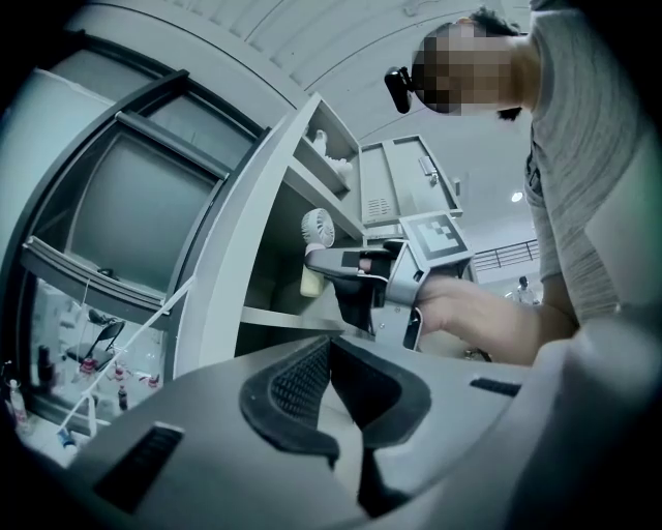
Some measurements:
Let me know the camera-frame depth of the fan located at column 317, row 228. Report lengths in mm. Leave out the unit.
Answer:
213
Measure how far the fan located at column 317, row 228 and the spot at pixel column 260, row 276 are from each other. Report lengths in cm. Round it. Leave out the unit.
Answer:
44
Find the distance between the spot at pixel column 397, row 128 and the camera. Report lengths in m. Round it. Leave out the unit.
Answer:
1.27
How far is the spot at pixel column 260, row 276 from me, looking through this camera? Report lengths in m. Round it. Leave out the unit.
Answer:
0.56
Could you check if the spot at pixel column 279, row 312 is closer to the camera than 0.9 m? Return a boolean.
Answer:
True
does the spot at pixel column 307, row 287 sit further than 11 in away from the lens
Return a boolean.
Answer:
False
